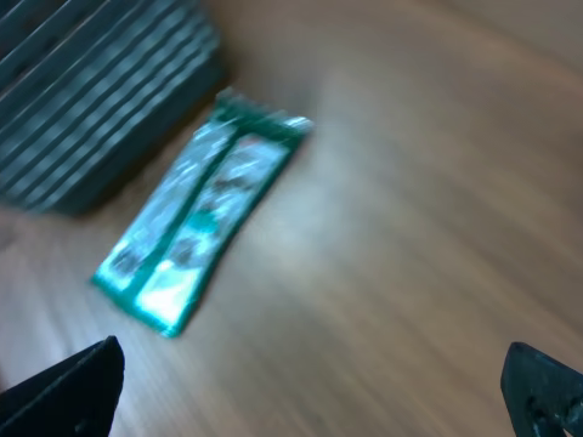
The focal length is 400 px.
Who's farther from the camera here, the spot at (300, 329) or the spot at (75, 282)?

The spot at (75, 282).

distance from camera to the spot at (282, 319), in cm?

41.4 cm.

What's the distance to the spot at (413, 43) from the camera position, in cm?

48.8 cm.

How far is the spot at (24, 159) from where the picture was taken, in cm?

43.7 cm.

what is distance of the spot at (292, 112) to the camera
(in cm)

50.5 cm.

